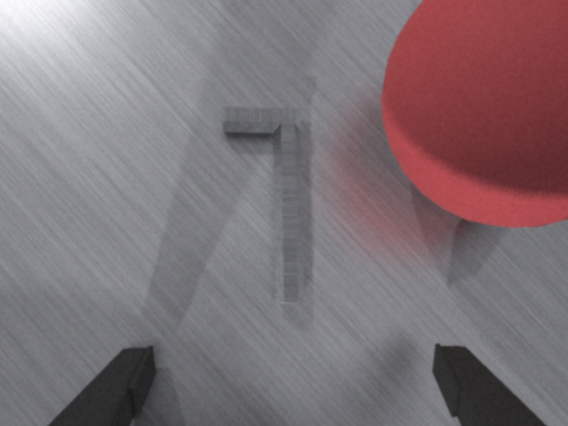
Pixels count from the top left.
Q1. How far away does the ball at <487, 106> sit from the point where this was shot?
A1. approximately 8.0 centimeters

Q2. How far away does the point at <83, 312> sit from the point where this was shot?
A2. approximately 11.0 centimeters

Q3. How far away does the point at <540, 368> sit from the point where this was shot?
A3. approximately 12.1 centimeters

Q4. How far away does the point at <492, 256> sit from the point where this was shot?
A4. approximately 12.5 centimeters

